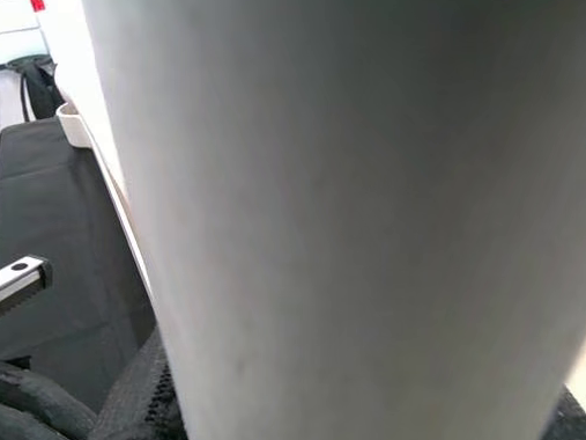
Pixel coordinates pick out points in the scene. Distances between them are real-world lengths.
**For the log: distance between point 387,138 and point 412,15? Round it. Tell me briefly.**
The distance is about 0.01 m.

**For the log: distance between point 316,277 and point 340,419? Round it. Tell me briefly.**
The distance is about 0.02 m.

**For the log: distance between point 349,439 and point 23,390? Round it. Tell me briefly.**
The distance is about 0.14 m.

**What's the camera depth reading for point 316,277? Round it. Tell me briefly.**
I'd say 0.05 m.

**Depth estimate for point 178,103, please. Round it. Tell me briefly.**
I'd say 0.05 m.

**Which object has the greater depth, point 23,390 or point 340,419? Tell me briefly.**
The more distant is point 23,390.

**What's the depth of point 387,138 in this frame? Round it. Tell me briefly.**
Depth: 0.04 m.

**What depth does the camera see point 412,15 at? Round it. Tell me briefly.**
I'd estimate 0.04 m.

